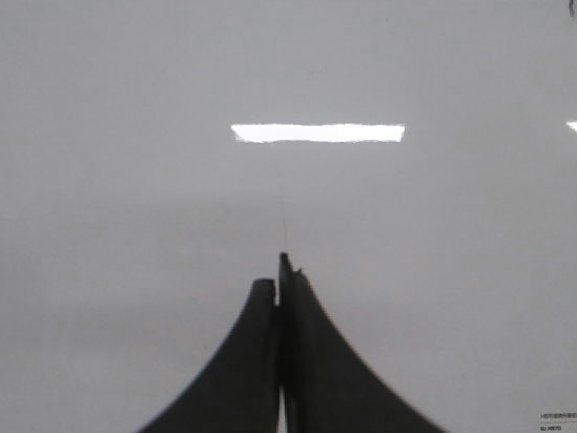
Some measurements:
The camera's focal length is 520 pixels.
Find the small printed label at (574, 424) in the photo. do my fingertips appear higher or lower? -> higher
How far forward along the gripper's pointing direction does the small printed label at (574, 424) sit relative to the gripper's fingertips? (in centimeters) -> 14.2
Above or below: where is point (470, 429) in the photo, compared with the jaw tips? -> below
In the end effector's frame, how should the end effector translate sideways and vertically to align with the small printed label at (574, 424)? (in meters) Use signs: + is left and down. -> -0.175, 0.177
